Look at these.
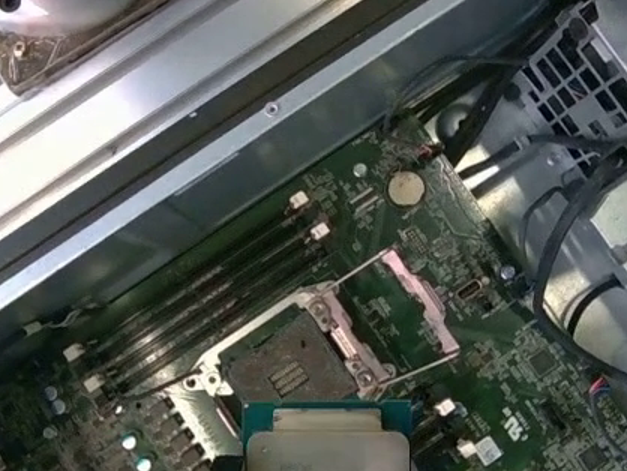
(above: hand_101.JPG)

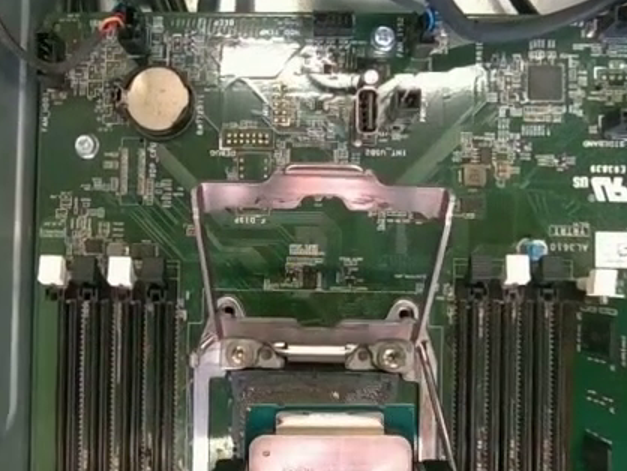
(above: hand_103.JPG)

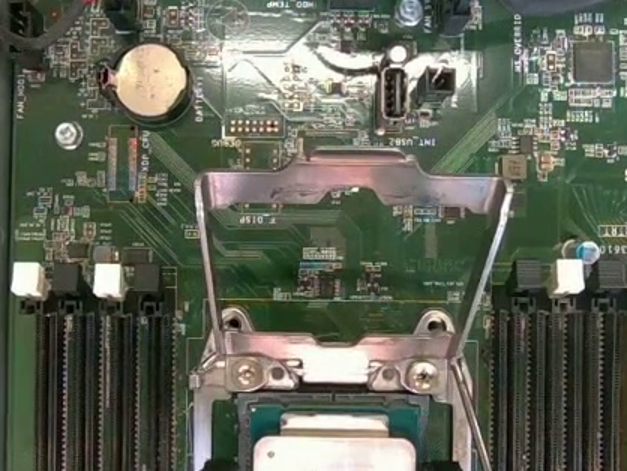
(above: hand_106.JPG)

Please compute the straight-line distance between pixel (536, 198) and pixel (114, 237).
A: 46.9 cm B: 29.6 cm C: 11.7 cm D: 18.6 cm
C

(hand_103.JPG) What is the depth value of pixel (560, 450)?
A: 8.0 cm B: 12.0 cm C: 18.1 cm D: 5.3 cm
C

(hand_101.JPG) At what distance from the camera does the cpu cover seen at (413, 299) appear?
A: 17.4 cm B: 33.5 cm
B

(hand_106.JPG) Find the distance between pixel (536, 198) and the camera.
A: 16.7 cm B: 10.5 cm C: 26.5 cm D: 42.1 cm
A

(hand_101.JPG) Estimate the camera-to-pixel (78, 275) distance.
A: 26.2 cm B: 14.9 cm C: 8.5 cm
A

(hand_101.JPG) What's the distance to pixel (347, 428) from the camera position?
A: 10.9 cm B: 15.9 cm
B

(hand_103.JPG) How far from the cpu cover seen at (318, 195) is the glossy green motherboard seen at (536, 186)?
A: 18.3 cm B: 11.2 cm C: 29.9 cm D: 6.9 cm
D

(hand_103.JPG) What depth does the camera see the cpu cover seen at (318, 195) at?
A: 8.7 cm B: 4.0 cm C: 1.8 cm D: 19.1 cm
D

